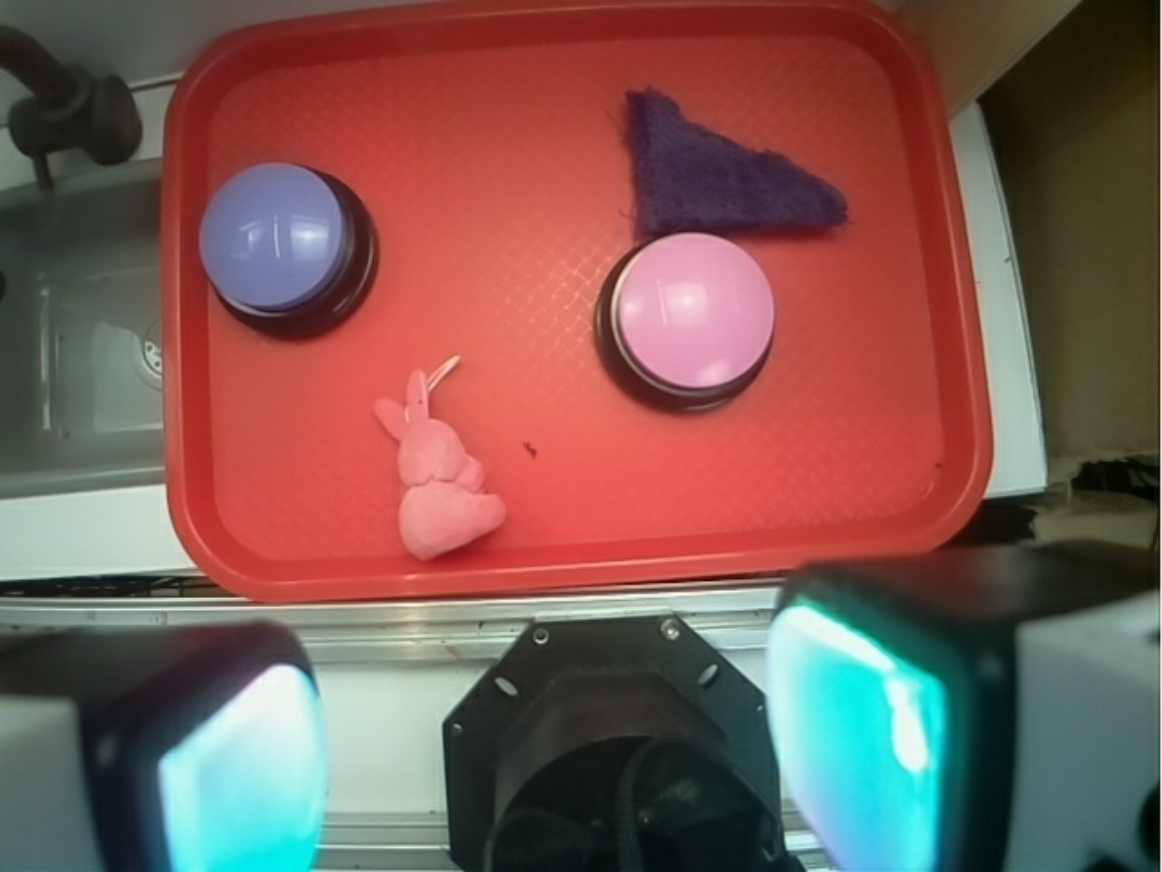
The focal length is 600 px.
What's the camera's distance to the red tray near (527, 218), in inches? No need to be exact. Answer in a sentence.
In camera coordinates, the red tray near (527, 218) has a depth of 13 in.
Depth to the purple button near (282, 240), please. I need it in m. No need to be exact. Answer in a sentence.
The z-distance from the camera to the purple button near (282, 240) is 0.30 m.
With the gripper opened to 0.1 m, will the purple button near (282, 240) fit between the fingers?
yep
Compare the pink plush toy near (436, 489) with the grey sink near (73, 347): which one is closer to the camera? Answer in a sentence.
Looking at the pink plush toy near (436, 489) and the grey sink near (73, 347), what sits nearer the lens is the pink plush toy.
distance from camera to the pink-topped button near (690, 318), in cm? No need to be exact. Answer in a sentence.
The pink-topped button near (690, 318) has a depth from the camera of 30 cm.
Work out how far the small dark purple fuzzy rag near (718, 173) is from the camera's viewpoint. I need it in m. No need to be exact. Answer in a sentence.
Relative to the camera, the small dark purple fuzzy rag near (718, 173) sits at a depth of 0.32 m.
